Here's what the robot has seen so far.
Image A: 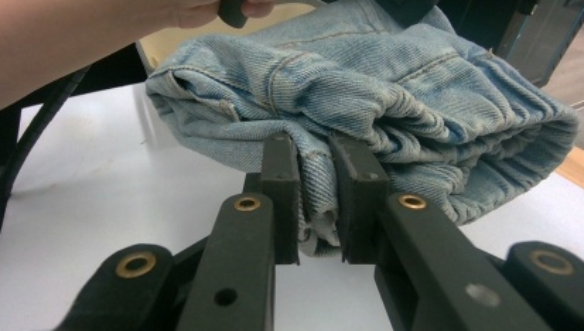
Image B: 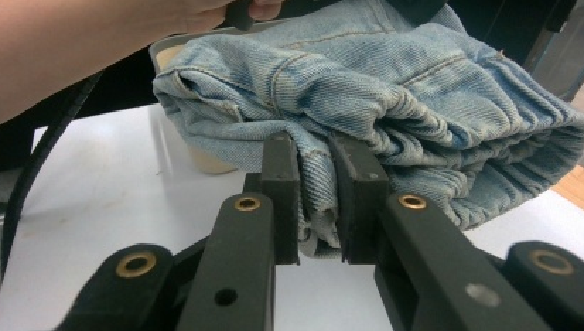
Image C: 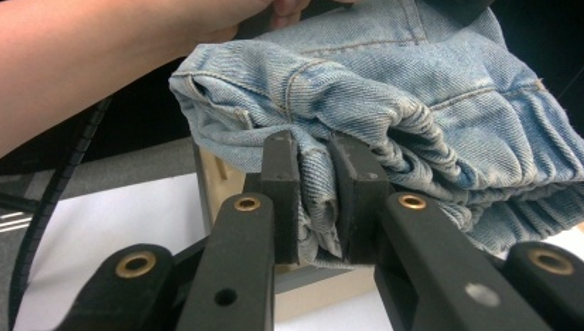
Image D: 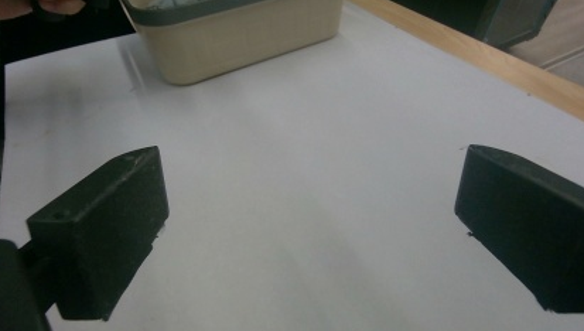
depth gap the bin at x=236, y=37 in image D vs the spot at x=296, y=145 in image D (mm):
56
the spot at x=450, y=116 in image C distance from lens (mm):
118
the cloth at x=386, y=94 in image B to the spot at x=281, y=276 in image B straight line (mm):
193
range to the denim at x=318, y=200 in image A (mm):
92
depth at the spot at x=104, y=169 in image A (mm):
324
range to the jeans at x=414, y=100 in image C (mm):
98
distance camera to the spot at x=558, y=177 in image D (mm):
71
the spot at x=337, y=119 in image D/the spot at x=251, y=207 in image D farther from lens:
spot at x=337, y=119 in image D
